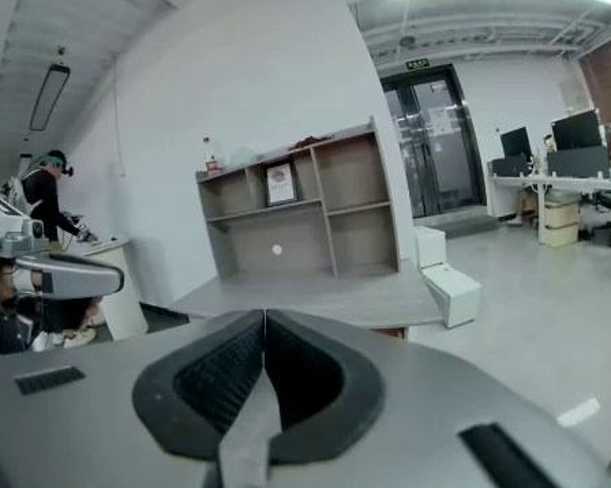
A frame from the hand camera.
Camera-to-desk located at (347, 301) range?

70 centimeters

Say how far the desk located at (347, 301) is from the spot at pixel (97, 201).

265 centimeters

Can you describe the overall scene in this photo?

The photo shows an indoor workspace with white walls and a pale, shiny floor, seen past a dark gripper in the foreground. A desk with a wooden shelf unit stands in the middle, and a person in dark clothing is at the left. Glass doors and more desks with monitors are on the right.

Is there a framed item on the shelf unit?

Yes, a dark-framed item sits in the shelf unit.

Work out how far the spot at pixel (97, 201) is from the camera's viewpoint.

154 centimeters

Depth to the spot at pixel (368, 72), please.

73 centimeters

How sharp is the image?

The image is somewhat soft and lacks fine detail.

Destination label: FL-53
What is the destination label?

The destination label is FL-53.

